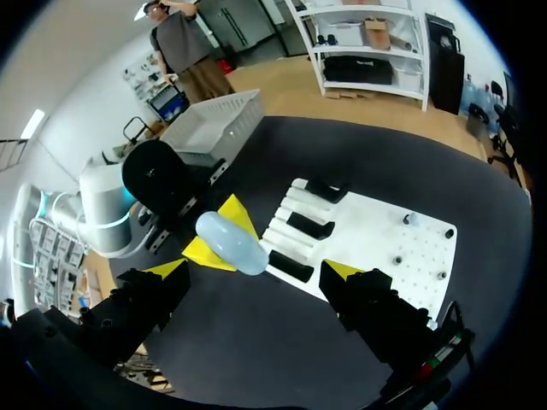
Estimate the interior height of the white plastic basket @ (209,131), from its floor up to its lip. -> about 7.7cm
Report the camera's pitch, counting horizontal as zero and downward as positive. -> about 54°
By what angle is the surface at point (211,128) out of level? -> about 2°
